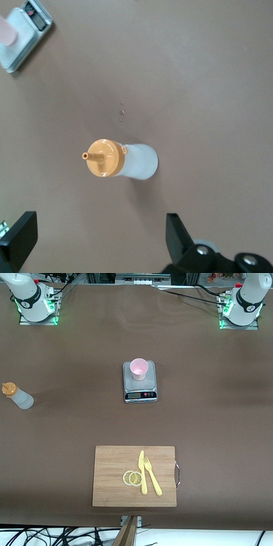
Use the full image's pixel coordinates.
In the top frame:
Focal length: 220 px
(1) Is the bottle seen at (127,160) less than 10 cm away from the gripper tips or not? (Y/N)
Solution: N
